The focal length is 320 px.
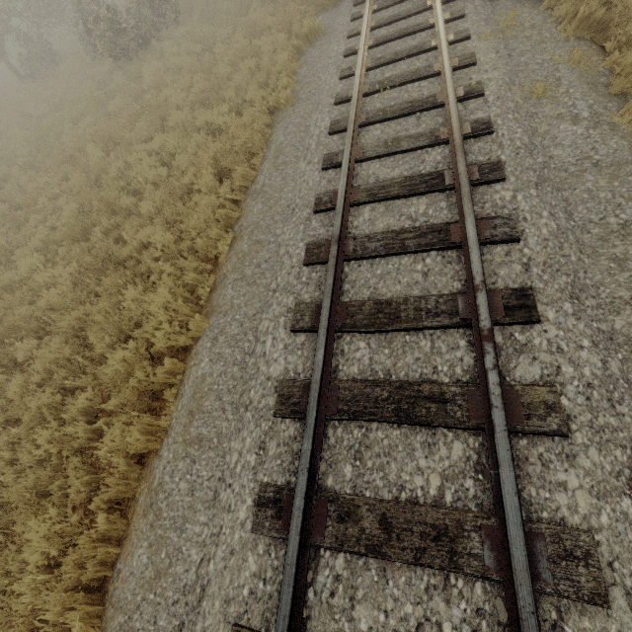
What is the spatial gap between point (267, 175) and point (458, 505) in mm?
5882

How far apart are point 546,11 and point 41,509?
11342 mm

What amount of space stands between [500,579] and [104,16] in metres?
22.1

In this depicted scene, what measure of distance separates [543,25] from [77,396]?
402 inches

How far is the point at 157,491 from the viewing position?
11.4 ft

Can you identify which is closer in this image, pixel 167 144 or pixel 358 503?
pixel 358 503

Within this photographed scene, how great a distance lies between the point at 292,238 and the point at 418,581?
4.00 m

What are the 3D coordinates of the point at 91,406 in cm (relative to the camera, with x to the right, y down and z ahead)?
(-347, 140, 488)

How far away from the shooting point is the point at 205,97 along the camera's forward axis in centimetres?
958

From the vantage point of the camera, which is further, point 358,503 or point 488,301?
point 488,301

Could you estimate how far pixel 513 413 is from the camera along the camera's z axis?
2.55 m

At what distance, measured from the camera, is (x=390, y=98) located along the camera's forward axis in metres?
5.67

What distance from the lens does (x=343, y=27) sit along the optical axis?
8133mm

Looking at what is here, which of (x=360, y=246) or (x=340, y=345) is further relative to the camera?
(x=360, y=246)

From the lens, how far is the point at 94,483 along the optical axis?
425 cm

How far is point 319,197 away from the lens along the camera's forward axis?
480cm

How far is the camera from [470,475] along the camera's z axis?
249cm

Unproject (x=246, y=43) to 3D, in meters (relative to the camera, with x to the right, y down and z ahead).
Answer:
(-2.38, -9.31, 10.81)

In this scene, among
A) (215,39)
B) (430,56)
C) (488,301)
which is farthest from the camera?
(215,39)

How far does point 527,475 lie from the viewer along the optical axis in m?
2.38

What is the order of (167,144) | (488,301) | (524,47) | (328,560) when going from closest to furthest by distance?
(328,560)
(488,301)
(524,47)
(167,144)

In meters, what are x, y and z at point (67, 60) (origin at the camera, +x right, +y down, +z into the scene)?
(-16.97, -17.44, 21.59)

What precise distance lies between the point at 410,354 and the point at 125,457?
3929mm
